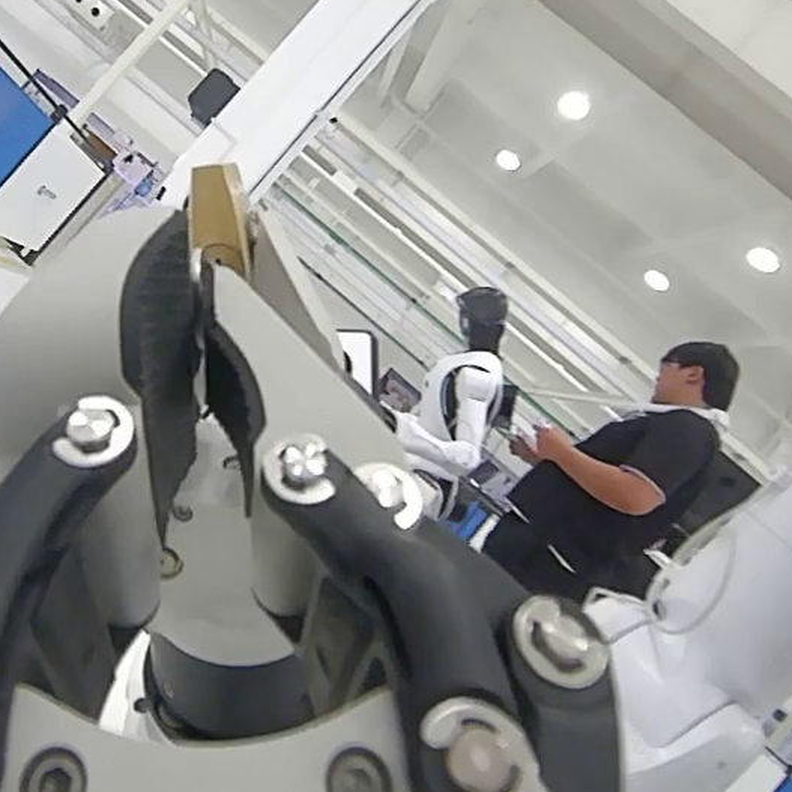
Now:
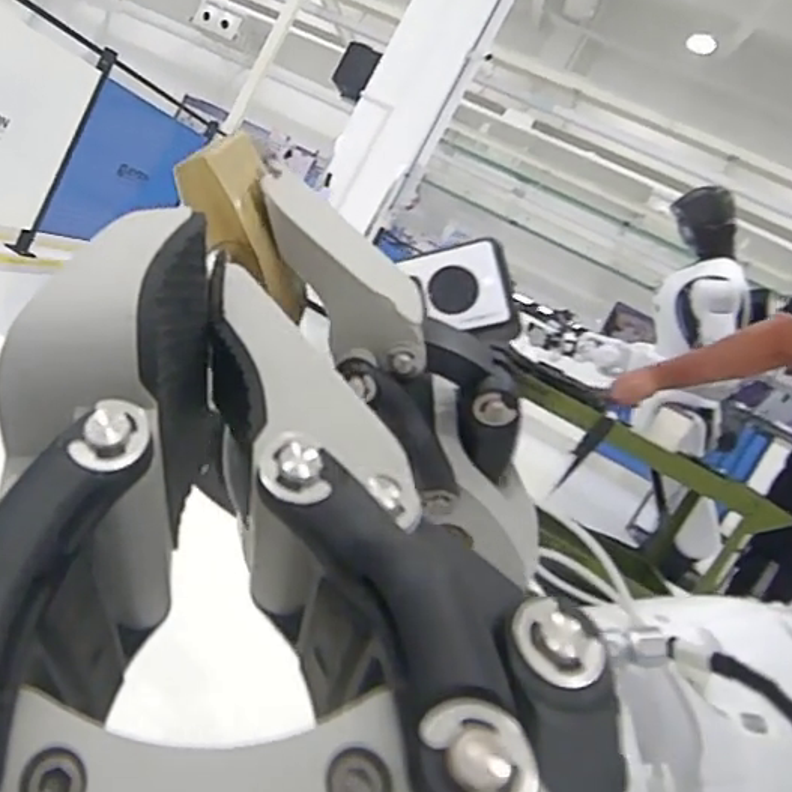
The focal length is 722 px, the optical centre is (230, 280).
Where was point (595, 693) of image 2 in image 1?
on the gripper
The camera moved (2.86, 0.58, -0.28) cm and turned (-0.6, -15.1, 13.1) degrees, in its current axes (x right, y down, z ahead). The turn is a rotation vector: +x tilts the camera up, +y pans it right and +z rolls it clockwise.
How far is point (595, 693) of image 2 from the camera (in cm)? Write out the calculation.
Match in image 1: it moves with the camera, so can't triangulate
Depth by eye: about 7.7 cm
